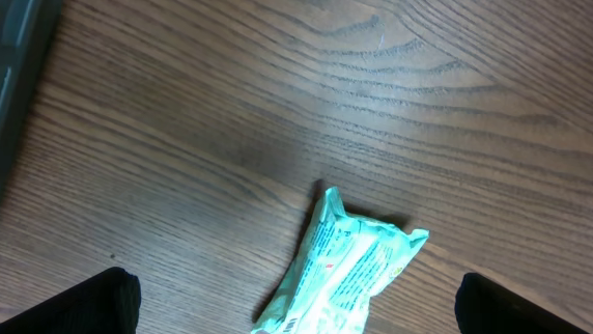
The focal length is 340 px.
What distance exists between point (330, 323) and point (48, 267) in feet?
0.661

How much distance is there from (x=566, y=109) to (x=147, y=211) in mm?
296

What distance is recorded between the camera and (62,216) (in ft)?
0.731

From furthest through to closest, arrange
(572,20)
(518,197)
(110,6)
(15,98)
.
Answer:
(518,197) → (572,20) → (110,6) → (15,98)

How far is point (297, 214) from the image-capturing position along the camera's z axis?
0.773ft

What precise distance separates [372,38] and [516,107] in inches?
4.39

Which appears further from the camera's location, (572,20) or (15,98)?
(572,20)

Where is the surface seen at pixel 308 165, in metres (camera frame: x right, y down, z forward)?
(0.008, -0.001, 0.227)

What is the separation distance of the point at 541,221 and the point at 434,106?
12.8cm

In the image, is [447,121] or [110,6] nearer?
[110,6]

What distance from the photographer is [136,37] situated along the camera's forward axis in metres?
0.198

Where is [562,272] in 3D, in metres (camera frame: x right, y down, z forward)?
(0.212, 0.084, 0.267)

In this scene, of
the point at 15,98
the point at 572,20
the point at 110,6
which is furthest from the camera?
the point at 572,20

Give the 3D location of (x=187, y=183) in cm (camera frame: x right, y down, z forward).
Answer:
(-7.3, 1.1, 22.4)

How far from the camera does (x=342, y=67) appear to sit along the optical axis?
21.2cm

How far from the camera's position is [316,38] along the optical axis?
207 millimetres

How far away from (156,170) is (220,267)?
82mm

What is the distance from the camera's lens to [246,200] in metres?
0.230

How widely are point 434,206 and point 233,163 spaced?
0.479 ft

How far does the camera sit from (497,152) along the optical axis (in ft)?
0.774

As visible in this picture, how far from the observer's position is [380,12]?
8.09 inches

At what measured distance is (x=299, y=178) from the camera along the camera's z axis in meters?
0.229

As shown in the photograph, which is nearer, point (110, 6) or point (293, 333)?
point (110, 6)
